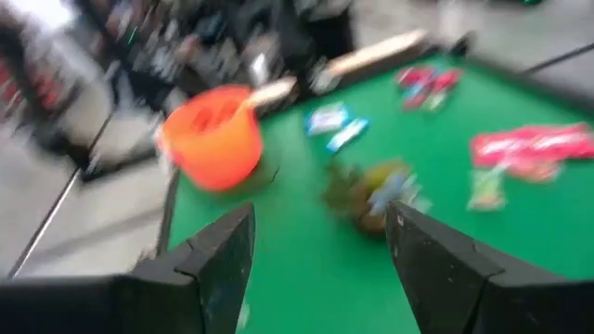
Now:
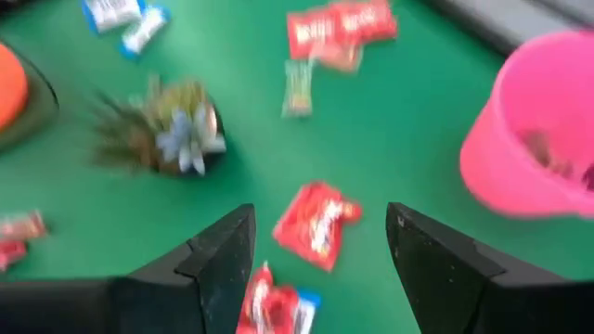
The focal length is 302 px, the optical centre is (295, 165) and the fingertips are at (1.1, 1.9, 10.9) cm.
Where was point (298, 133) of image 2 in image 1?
[484, 226]
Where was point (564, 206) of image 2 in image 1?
out of view
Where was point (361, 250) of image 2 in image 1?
out of view
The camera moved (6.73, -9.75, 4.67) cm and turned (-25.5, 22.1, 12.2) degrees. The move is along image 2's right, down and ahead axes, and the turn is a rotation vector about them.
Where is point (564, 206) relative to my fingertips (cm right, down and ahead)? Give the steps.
Match in image 1: out of view, so can't triangulate
Depth by eye ~ 23.2 cm
Right of the camera ~ 21.0 cm
Down from the camera ~ 3.2 cm
From the fingertips = (right, down, depth) - fingertips = (21.0, 3.2, 23.2) - (1.1, 1.9, 10.9) = (19.9, 1.3, 12.3) cm
Would closing now pinch that exact spot? no
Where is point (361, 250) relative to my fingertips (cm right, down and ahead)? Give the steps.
Match in image 1: out of view, so can't triangulate
Depth by eye ~ 31.2 cm
Right of the camera = (x - centre x) * depth / focal length = (361 - 295) * 31.2 / 302 = 6.8 cm
Down from the camera = (y - centre y) * depth / focal length = (250 - 165) * 31.2 / 302 = 8.8 cm
From the fingertips = (right, down, depth) - fingertips = (6.8, 8.8, 31.2) - (1.1, 1.9, 10.9) = (5.7, 6.9, 20.3) cm
Would closing now pinch that exact spot? no
